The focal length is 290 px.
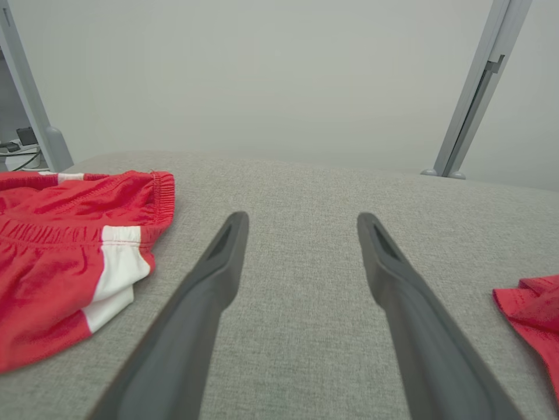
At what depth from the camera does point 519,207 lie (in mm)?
307

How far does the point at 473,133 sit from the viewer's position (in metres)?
0.585

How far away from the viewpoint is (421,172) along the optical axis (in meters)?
0.658

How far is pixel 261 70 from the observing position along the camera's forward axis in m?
0.595

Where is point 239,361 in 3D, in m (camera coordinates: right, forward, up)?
(-0.023, 0.171, -0.089)

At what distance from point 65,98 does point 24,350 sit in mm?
759

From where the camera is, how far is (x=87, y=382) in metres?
0.165

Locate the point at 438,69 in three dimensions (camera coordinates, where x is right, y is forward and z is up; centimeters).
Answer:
(31.7, 52.4, 28.0)

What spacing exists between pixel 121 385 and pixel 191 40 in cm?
67.2

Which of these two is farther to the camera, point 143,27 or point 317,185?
point 143,27

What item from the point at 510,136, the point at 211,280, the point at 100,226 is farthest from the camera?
the point at 510,136

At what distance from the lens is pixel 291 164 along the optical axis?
405 millimetres

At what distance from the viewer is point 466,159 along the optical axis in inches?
24.57

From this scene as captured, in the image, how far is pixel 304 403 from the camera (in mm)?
151

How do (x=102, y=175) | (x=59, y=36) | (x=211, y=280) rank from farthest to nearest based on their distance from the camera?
(x=59, y=36) → (x=102, y=175) → (x=211, y=280)

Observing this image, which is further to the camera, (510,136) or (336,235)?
(510,136)

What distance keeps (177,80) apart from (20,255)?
555 millimetres

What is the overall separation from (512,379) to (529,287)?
80 millimetres

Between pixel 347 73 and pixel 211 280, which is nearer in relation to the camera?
pixel 211 280

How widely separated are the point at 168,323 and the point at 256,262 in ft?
0.541

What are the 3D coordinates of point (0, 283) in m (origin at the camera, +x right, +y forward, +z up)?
(-0.166, 0.180, -0.044)

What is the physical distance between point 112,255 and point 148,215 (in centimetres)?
7.1

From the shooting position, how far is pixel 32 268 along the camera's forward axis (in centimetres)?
18.5
